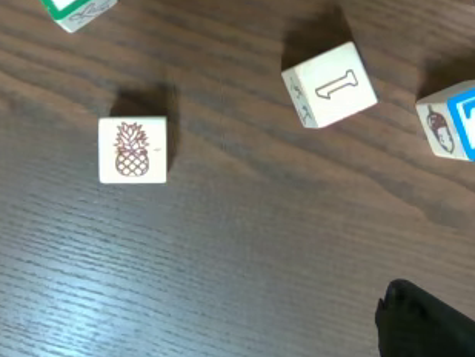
If a pointer landed on the pineapple block at (131, 134) when it was meant for the blue-lettered cube at (472, 119), which direction would correct it, right or left?
right
In a horizontally flipped copy of this photo, which side would the blue-lettered cube at (472, 119) be on compared with the pineapple block at (131, 134), left or right?
left
